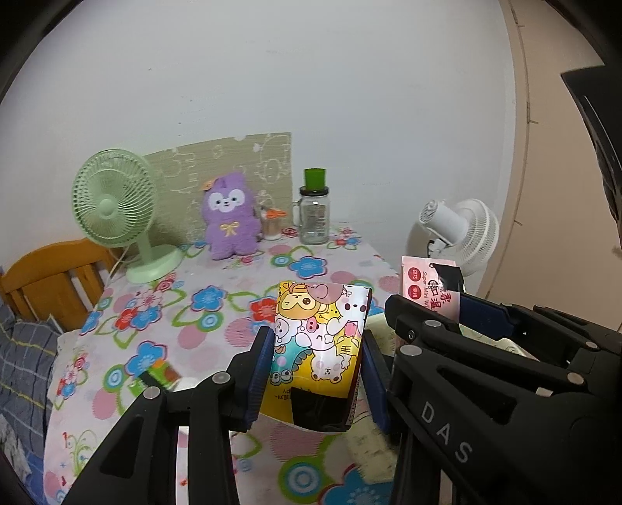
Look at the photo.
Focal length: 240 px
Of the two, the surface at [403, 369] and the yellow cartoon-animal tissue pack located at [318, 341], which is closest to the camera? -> The surface at [403, 369].
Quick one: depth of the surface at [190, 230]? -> 629 mm.
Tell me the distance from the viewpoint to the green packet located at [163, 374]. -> 252 mm.
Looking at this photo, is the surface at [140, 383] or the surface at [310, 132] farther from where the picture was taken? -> The surface at [310, 132].
